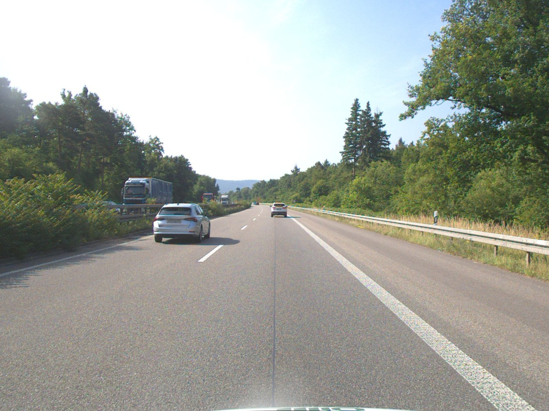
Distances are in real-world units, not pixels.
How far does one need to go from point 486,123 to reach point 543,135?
4.10 metres

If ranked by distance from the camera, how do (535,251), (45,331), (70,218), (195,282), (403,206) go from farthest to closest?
(403,206) > (70,218) > (535,251) > (195,282) > (45,331)

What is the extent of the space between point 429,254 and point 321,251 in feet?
11.5

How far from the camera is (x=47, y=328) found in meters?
6.86

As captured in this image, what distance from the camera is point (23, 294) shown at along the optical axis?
939cm

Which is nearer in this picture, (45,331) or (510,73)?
(45,331)

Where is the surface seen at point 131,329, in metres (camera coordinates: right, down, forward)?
(-1.73, 1.44, 6.79)

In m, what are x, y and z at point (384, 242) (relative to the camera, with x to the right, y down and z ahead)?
(4.70, 1.50, 23.52)

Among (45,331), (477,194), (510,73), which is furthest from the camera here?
(477,194)

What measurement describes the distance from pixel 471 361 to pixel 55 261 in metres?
12.0

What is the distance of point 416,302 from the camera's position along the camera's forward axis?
8892 mm

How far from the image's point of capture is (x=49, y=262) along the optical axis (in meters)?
14.4

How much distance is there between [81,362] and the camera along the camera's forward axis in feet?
17.8

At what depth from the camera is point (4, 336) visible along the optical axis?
6431 mm

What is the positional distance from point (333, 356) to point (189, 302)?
3.55 meters

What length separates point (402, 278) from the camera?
11.8 metres

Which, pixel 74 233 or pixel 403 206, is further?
pixel 403 206

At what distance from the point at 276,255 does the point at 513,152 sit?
20.7 metres

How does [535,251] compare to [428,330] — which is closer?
[428,330]

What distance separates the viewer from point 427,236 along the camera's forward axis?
2198 centimetres

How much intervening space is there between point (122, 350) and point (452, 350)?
11.5 ft

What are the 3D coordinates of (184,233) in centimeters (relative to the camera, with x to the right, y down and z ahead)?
(-306, 92, 1903)

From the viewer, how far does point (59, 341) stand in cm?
621
